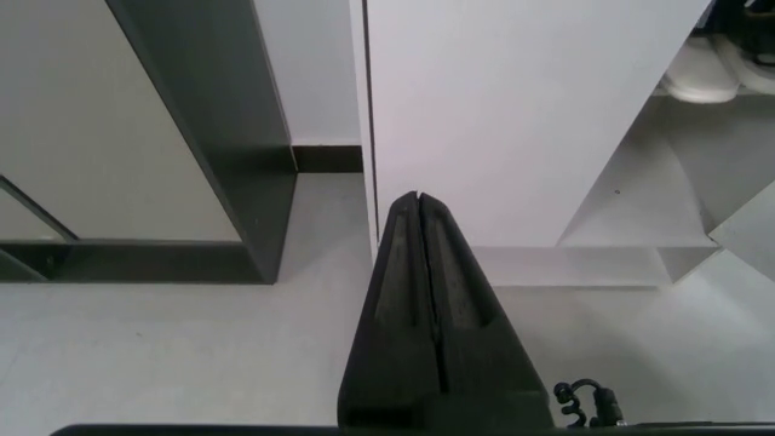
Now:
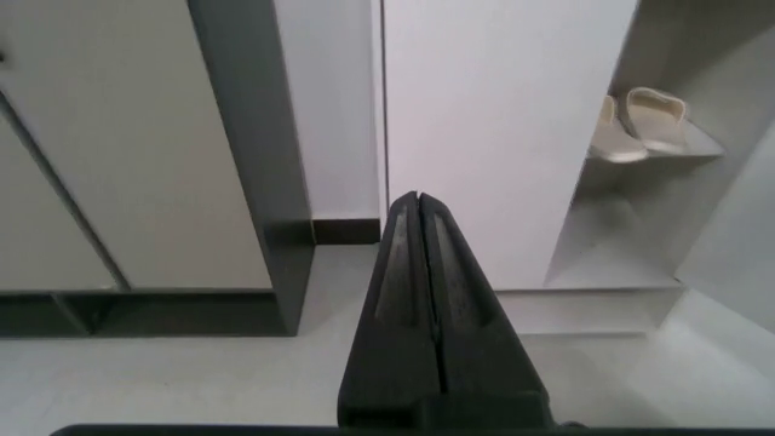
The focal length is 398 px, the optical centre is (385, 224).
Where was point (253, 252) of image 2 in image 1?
[213, 206]
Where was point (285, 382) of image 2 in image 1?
[265, 334]
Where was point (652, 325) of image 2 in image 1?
[668, 279]
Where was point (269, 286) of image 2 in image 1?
[236, 238]
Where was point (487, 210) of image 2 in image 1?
[500, 165]
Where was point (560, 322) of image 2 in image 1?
[567, 274]
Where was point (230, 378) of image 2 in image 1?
[207, 329]
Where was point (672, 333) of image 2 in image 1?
[688, 286]
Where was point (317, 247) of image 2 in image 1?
[300, 175]
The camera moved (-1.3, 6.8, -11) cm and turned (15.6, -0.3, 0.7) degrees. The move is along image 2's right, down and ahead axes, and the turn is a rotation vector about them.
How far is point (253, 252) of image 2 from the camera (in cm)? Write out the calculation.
In image 1: (213, 206)
Lens distortion: small
Without the rotation = (213, 206) rotated by (-15.6, 0.3, -0.7) degrees = (212, 318)
Shift in y = 318 - 252 = 66 px
Pixels from centre = 318 - 224 = 94 px
Depth = (focal length * move down - pixels from centre * move ahead) / shift = (398 * 6.8 - 94 * (-11)) / 66 = (2706.4 - (-1034)) / 66 = 3740.4 / 66 = 56.7 cm
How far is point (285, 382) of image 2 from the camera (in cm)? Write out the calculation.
In image 1: (265, 334)
Lens distortion: small
Without the rotation = (265, 334) rotated by (-15.6, 0.3, -0.7) degrees = (255, 465)
Shift in y = 465 - 382 = 83 px
Pixels from centre = 465 - 224 = 241 px
Depth = (focal length * move down - pixels from centre * move ahead) / shift = (398 * 6.8 - 241 * (-11)) / 83 = (2706.4 - (-2651)) / 83 = 5357.4 / 83 = 64.5 cm
